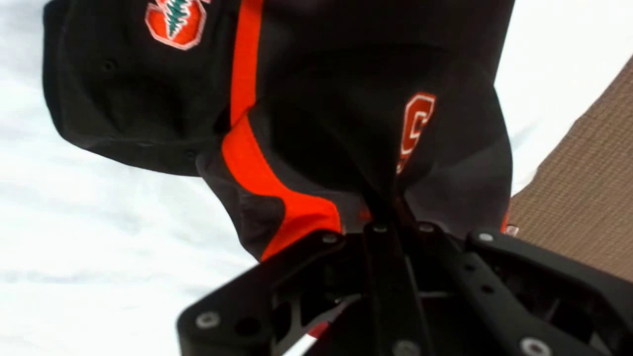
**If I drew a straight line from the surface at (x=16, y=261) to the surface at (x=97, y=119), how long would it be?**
About 0.338 meters.

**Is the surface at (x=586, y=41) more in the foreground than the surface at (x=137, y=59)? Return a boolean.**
False

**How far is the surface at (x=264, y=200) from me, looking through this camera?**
About 0.184 meters.

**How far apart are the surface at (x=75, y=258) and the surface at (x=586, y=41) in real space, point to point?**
About 0.573 meters.

